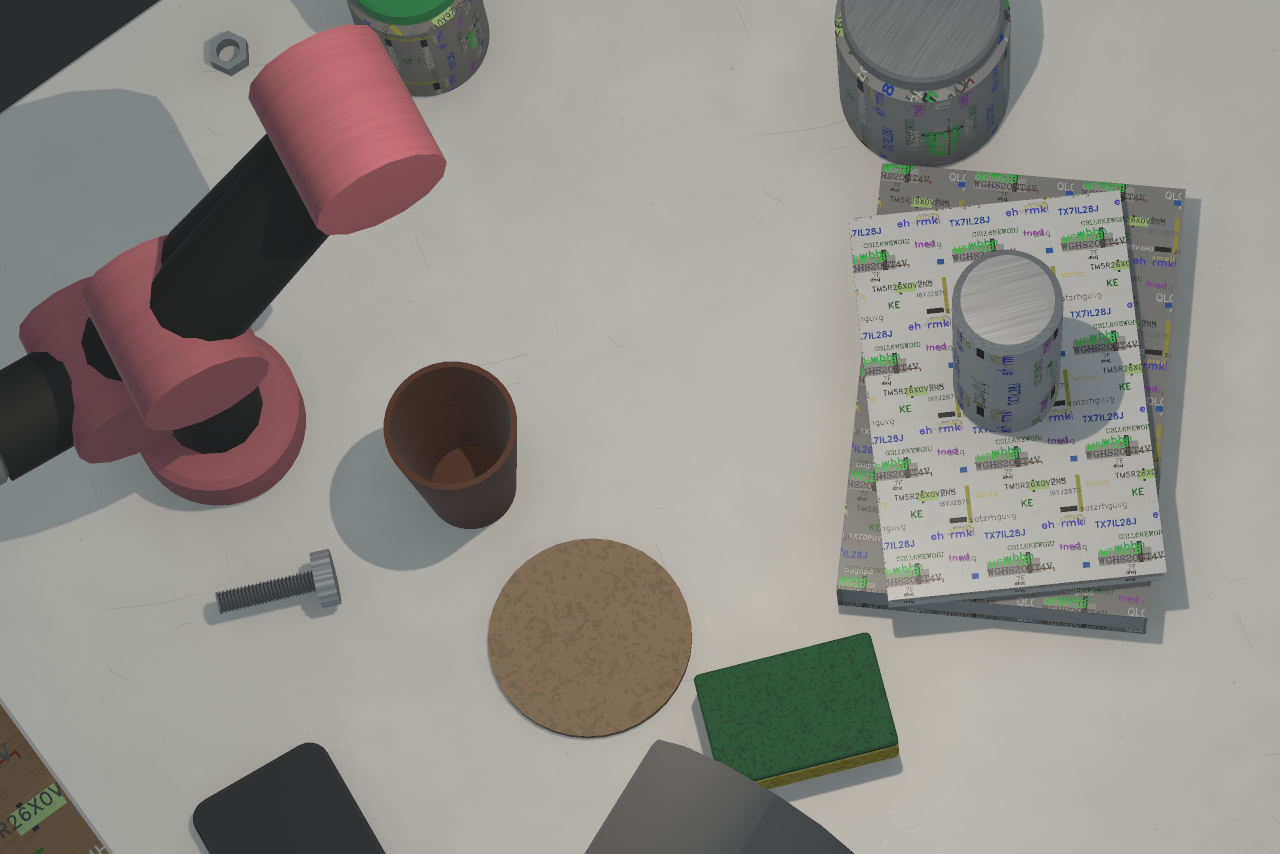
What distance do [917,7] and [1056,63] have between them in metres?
0.142

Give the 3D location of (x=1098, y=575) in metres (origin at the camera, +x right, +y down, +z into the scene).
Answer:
(0.227, 0.074, 2.412)

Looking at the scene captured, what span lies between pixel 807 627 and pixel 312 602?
0.253 meters

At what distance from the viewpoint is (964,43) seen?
241.9 centimetres

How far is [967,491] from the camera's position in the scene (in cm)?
242.9

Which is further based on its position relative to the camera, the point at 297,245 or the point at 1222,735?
the point at 1222,735

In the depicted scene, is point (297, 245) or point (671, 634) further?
point (671, 634)

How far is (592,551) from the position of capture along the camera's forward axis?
2.476 meters

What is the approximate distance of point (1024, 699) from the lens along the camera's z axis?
8.015ft

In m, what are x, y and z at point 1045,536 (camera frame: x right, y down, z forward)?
(0.201, 0.054, 2.420)

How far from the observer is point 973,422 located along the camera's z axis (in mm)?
2440

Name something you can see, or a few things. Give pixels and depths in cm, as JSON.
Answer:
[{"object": "sponge", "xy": [799, 712], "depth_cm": 241.7}, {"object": "book", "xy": [976, 478], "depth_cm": 243.1}]

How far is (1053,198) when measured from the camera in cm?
247.2

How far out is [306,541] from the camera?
98.12 inches

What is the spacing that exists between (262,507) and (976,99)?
42.0 centimetres

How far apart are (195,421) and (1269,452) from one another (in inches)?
21.45

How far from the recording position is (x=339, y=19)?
2.576 metres

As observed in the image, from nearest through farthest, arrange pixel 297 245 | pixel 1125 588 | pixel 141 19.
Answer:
pixel 297 245, pixel 1125 588, pixel 141 19
